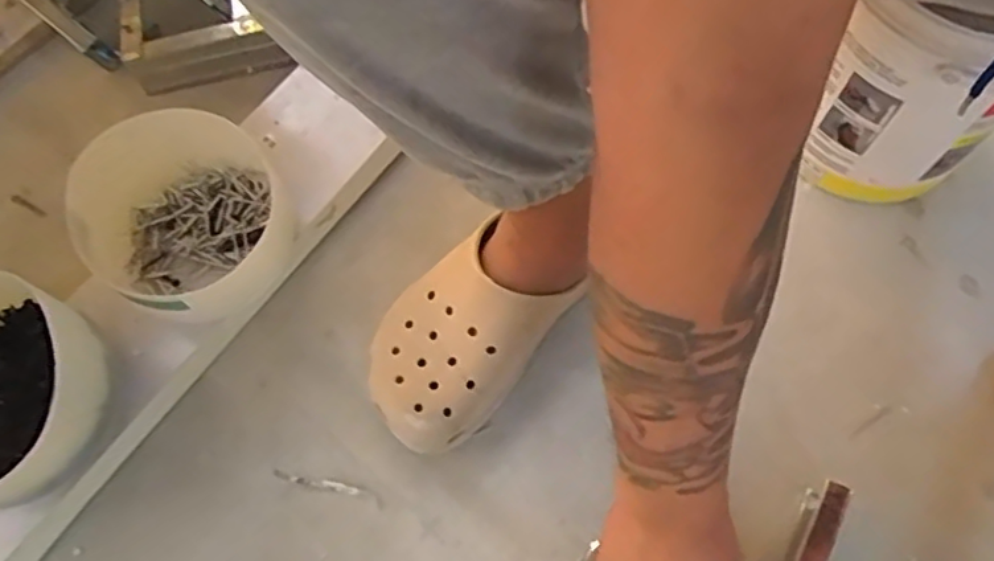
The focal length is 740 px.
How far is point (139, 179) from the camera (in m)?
0.529
